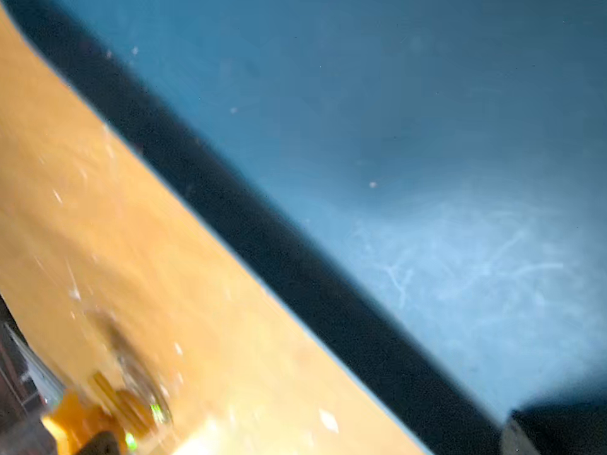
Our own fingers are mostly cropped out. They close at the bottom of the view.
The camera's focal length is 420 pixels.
Which gripper-frame move puts the fingers right at the dark blue plastic tray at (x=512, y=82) (m)?
right 0.030 meters / up 0.075 meters / forward 0.003 meters

